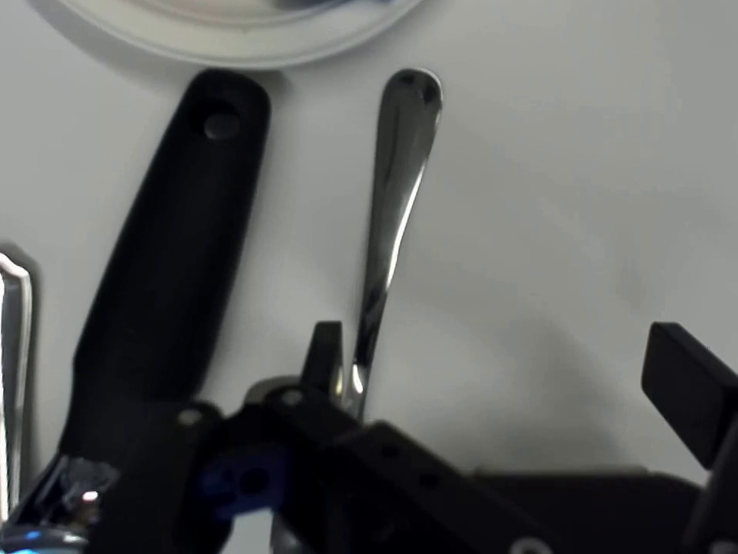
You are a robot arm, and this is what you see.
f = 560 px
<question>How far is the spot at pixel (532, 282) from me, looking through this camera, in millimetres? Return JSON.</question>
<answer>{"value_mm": 187}</answer>
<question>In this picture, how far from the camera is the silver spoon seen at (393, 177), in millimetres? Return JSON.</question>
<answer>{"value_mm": 180}</answer>
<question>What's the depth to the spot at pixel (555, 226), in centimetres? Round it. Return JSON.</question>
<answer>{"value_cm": 19}</answer>
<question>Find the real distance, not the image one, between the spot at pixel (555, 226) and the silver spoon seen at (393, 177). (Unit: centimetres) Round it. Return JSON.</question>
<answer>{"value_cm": 6}</answer>
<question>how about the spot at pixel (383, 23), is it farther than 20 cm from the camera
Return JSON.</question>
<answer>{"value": false}</answer>
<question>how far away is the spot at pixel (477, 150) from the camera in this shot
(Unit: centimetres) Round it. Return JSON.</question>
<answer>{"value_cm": 18}</answer>
